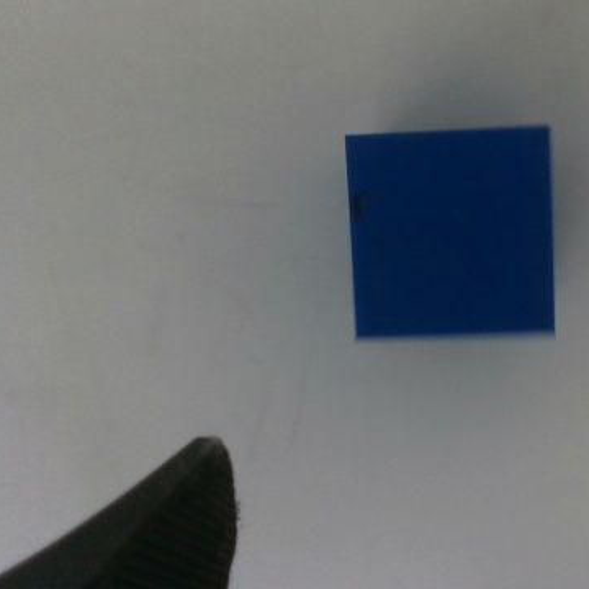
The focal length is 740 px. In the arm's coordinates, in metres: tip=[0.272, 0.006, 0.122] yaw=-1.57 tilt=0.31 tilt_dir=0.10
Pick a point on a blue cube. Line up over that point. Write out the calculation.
Blue cube: pixel (449, 187)
Spot straight below the gripper: (441, 382)
Error right in the picture ≈ 0.001 m
Error up in the picture ≈ 0.056 m
Picture right, in the arm's axes = (cos(yaw), sin(yaw)) = (cos(-1.57), sin(-1.57)) = (0.001, -1.000)
Picture up, in the arm's axes = (-sin(yaw), cos(yaw)) = (1.000, 0.001)
Move = error right × picture right + error up × picture up = 0.001 × (0.001, -1.000) + 0.056 × (1.000, 0.001) = (0.056, -0.001) m
New position = tip + move = (0.272, 0.006) + (0.056, -0.001) = (0.328, 0.005) m
Length of the move = √(0.056² + (-0.001)²) = 0.056 m
Already lined up (within 0.02 m)? 0.056 ≥ 0.02, so no
